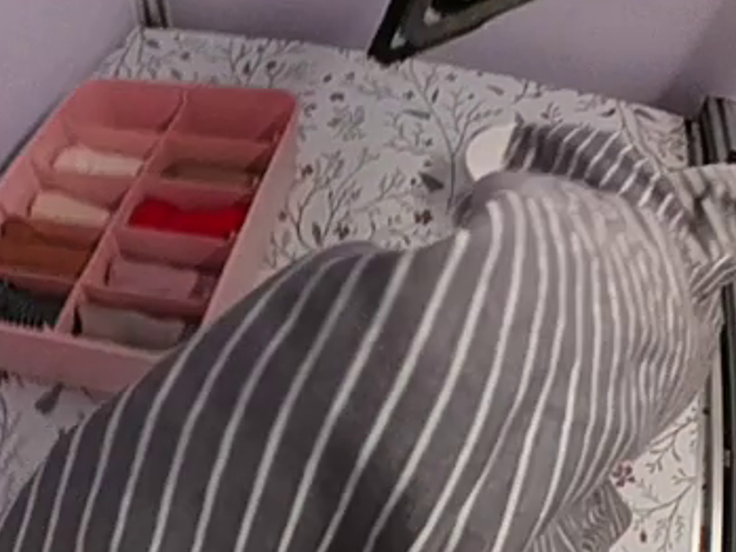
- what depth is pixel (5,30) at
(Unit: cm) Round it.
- 66 centimetres
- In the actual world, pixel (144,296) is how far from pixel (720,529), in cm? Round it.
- 45 centimetres
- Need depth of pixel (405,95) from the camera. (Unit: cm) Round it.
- 78 centimetres
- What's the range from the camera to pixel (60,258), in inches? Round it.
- 21 inches
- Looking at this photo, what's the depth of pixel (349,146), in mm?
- 717 millimetres
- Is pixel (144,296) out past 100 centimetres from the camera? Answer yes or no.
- No
